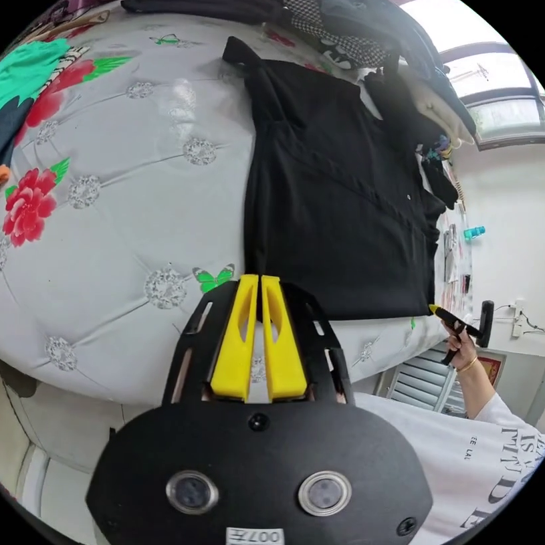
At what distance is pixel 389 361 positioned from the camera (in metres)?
0.345

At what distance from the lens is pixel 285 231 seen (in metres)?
0.200

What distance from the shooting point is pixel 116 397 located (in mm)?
114

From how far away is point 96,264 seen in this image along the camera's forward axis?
11.1 centimetres

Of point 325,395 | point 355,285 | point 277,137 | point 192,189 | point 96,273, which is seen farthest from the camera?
point 355,285

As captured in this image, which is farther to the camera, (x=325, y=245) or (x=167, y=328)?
(x=325, y=245)

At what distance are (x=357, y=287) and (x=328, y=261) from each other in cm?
6.7

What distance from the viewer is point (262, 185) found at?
187 millimetres

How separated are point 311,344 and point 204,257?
0.120 m

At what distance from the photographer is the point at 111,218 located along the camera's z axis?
0.389 ft

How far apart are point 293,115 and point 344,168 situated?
11.0cm

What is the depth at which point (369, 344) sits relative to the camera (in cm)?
28.9

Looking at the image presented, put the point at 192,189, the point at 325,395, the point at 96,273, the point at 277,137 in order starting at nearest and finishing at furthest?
the point at 325,395 < the point at 96,273 < the point at 192,189 < the point at 277,137

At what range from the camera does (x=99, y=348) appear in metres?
0.107

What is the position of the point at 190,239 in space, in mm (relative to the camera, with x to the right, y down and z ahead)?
(-71, -29, 154)

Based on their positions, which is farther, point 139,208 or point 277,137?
point 277,137

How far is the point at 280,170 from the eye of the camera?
0.196 m

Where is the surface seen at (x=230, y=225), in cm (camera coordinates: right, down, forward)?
(-4.0, -4.5, 17.2)

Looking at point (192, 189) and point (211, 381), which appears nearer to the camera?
point (211, 381)

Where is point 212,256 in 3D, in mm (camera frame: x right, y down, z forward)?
(-53, -15, 163)

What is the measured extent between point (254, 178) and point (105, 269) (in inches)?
6.51

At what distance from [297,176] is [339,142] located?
0.409 ft

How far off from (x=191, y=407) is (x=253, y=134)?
249 mm
